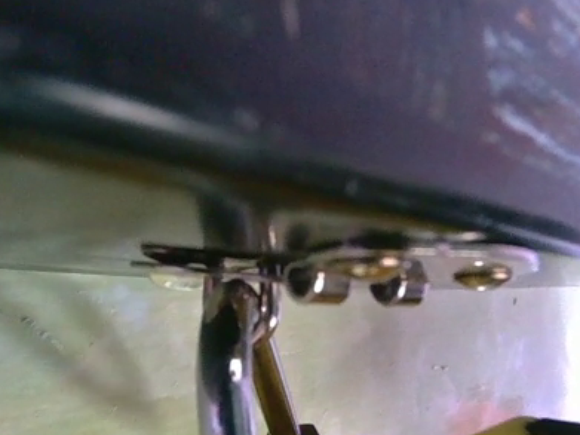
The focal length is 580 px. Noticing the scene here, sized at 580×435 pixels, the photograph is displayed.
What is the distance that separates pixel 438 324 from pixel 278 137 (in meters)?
0.167

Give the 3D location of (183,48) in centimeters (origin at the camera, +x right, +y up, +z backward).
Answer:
(-0.6, 0.9, -3.3)

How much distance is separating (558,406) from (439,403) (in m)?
0.109

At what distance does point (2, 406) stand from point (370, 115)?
3.21 inches

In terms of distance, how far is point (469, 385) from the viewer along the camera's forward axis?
0.203m

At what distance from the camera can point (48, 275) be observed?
0.328ft

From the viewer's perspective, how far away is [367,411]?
16.0 centimetres

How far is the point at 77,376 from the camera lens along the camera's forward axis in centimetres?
10.2

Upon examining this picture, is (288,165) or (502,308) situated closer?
(288,165)

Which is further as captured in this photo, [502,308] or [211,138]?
[502,308]

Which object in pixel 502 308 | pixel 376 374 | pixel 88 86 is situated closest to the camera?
pixel 88 86

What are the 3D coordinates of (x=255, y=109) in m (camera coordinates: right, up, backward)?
(-0.002, 0.006, -0.036)

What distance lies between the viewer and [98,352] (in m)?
0.105

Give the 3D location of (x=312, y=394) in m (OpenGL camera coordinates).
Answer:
(0.006, -0.045, -0.144)

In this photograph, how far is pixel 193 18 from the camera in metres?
0.034

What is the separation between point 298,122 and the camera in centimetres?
3.8

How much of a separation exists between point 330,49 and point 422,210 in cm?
1.4

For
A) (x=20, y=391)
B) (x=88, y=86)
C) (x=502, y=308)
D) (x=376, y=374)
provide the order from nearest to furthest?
(x=88, y=86) → (x=20, y=391) → (x=376, y=374) → (x=502, y=308)

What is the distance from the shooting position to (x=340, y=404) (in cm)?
15.2

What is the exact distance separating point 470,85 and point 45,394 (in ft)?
0.277

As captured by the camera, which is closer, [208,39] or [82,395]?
[208,39]

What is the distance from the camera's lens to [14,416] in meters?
0.093

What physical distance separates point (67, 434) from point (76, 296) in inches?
0.95
